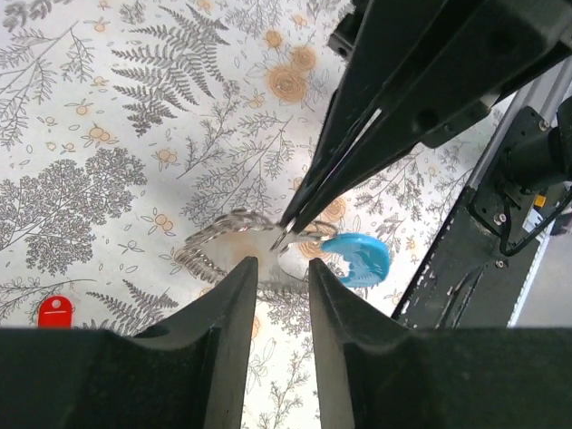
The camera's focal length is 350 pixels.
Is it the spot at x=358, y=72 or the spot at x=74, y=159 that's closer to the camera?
The spot at x=358, y=72, I think.

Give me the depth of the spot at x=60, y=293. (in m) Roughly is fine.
That's 0.27 metres.

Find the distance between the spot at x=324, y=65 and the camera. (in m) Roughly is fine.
The camera is 0.40 metres from the spot at x=324, y=65.

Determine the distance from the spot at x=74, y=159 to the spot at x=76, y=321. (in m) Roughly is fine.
~0.13 metres

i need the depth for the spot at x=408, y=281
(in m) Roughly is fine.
I'd say 0.37 metres.

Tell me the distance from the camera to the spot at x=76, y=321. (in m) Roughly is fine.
The spot at x=76, y=321 sits about 0.27 metres away.

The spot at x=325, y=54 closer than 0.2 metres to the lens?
no

